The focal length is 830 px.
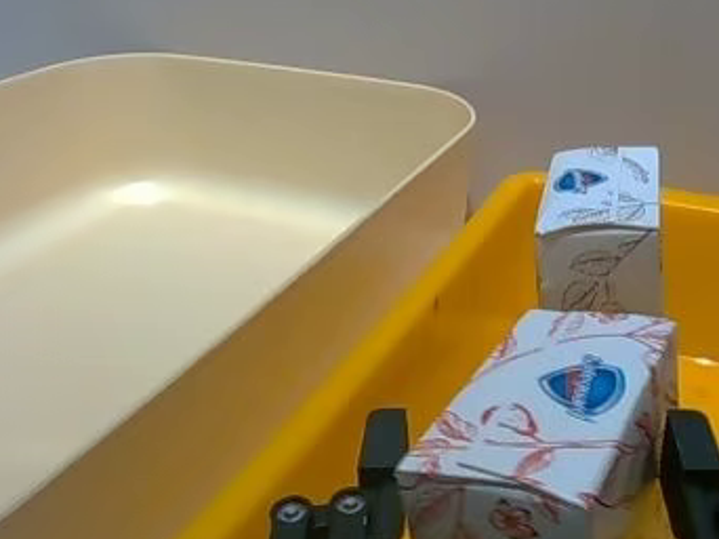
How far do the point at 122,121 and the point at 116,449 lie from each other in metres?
0.331

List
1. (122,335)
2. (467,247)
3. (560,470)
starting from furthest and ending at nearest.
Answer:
(122,335)
(467,247)
(560,470)

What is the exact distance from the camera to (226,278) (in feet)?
1.373

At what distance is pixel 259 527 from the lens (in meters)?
0.185

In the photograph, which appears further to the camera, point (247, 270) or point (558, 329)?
point (247, 270)

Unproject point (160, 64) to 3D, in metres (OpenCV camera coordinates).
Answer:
(-0.109, -0.115, 0.484)

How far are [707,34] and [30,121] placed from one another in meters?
0.343

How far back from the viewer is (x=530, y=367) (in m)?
0.162

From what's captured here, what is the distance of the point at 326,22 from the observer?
0.431 meters

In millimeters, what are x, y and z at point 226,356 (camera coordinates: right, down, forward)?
(-35, 23, 227)

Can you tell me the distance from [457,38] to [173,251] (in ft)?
0.598

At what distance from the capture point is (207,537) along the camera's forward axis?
6.88 inches

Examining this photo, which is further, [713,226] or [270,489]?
[713,226]

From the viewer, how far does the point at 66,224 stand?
0.474 m

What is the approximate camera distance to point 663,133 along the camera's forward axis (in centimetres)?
36.6

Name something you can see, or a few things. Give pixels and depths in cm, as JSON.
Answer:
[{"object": "small white carton", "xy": [547, 449], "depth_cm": 14.5}]

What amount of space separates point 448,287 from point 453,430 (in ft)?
0.370

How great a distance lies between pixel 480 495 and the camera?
0.143 meters
